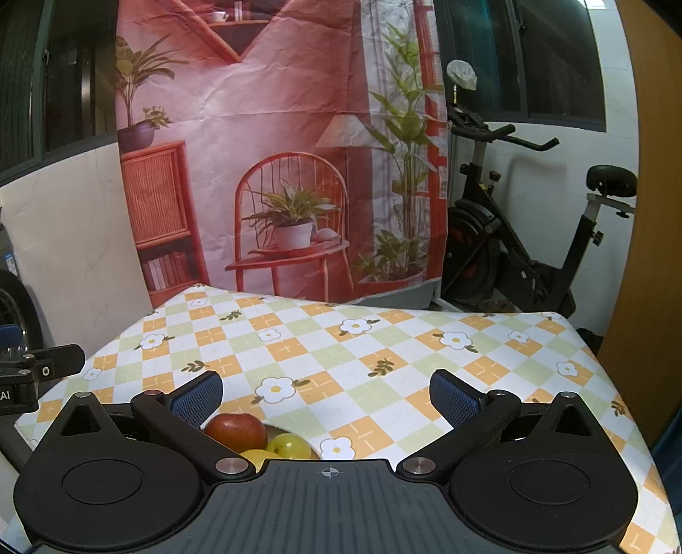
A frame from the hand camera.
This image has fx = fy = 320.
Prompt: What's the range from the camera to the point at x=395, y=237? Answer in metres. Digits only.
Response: 1.26

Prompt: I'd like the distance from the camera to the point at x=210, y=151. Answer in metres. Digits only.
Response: 0.85

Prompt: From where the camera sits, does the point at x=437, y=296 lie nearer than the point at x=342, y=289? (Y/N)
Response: N

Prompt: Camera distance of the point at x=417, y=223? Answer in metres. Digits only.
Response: 1.28

